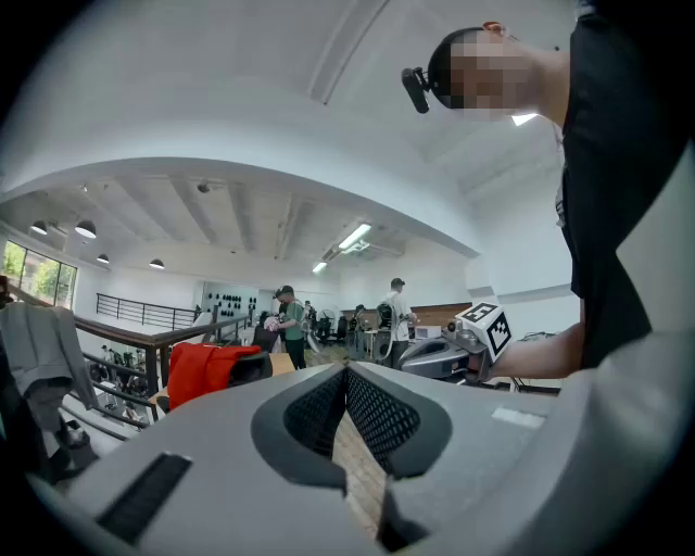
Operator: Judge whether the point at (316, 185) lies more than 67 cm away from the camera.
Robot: Yep
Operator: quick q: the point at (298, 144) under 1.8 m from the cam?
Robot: Yep
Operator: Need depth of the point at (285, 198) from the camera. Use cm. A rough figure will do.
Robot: 325 cm
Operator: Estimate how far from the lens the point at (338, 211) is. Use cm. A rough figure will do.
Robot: 360 cm
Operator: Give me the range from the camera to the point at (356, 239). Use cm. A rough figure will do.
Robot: 363 cm
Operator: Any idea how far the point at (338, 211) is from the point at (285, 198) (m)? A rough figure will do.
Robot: 1.21 m
